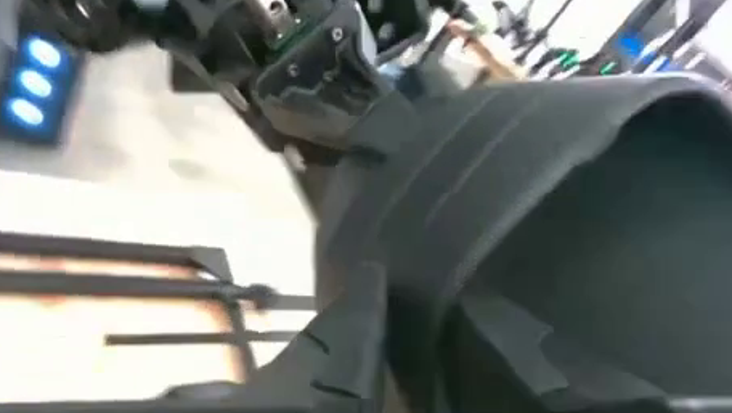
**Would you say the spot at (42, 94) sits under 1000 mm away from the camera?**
no

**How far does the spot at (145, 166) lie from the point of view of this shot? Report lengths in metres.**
around 2.222 m

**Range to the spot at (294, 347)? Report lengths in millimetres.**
around 71 mm

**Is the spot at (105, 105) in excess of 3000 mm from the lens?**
no

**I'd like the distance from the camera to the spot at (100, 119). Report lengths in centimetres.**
around 227.7 cm

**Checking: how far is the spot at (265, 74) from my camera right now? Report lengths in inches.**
around 9.1 in

